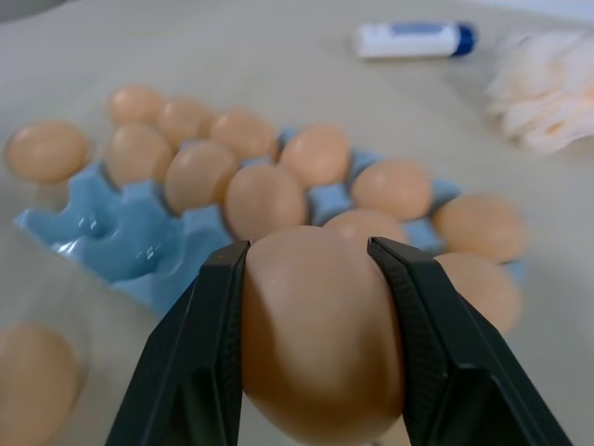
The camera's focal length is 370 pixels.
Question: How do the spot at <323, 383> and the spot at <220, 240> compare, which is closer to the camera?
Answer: the spot at <323, 383>

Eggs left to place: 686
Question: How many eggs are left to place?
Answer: There are 686 eggs left to place.

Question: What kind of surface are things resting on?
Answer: A plain, light greyish surface

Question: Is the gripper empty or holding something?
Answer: Holding an egg

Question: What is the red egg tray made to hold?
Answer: The tray is blue, not red, and it holds eggs.

